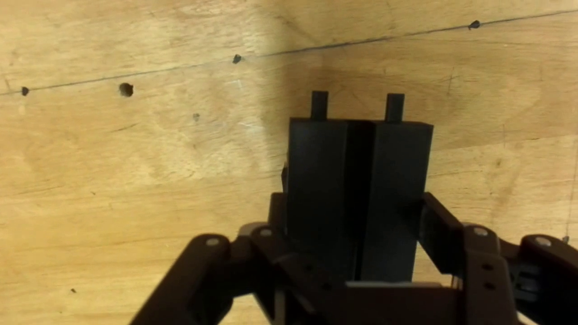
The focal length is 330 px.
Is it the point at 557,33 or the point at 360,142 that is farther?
the point at 557,33

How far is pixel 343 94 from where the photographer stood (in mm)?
215

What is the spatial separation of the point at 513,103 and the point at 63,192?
0.320 metres

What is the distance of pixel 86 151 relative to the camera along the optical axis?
237mm

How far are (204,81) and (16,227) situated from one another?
0.639 feet

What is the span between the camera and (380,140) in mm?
150

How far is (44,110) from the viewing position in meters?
0.229

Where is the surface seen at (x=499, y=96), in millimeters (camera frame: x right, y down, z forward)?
(132, -43, 210)

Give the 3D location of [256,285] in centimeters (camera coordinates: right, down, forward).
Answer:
(-1.2, 4.3, 11.8)

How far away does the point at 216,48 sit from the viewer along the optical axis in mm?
210

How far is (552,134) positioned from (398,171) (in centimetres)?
13.8

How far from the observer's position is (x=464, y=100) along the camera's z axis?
0.212 metres

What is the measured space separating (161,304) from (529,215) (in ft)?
0.825

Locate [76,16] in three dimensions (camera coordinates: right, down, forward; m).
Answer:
(-0.134, -0.093, 0.208)

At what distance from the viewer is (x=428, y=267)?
0.831 feet

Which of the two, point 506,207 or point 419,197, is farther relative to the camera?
point 506,207

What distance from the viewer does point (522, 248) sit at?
11.6 centimetres

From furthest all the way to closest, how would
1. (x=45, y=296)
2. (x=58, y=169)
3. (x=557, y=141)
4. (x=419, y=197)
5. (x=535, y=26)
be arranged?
(x=45, y=296) → (x=58, y=169) → (x=557, y=141) → (x=535, y=26) → (x=419, y=197)

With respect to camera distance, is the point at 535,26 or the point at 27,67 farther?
the point at 27,67

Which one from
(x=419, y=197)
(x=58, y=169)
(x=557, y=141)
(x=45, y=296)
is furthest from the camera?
(x=45, y=296)

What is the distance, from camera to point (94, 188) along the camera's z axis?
0.807ft

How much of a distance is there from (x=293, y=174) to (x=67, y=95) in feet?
0.576

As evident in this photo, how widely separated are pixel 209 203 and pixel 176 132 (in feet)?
0.185
